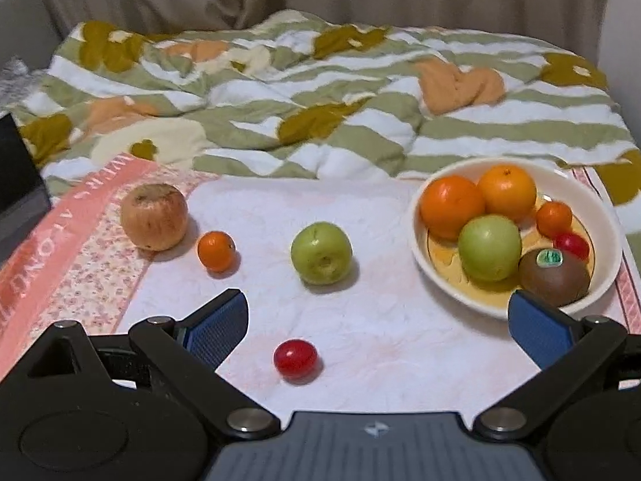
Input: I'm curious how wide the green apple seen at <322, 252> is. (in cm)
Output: 5.1
